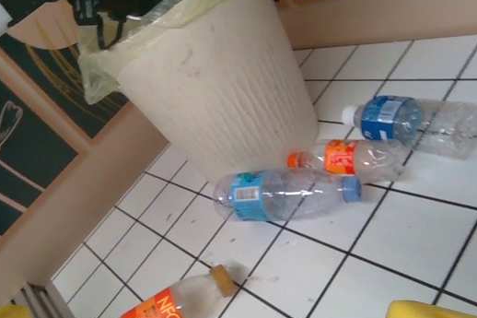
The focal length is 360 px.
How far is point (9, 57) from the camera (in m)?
0.684
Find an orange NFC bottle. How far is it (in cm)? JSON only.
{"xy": [180, 306], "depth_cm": 44.5}
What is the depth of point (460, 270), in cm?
34.8
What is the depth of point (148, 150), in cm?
89.4
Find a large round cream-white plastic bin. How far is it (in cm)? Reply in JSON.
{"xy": [219, 83], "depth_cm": 43.8}
